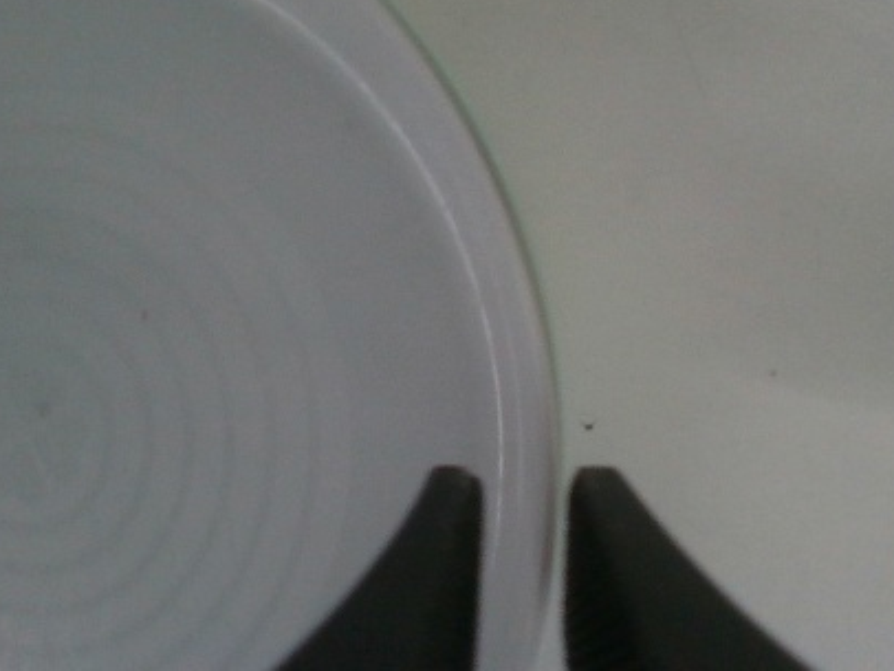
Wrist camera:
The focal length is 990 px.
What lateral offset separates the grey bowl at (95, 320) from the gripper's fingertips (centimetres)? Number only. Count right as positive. -7.2
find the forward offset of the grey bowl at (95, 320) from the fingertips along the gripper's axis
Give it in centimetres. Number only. 5.9
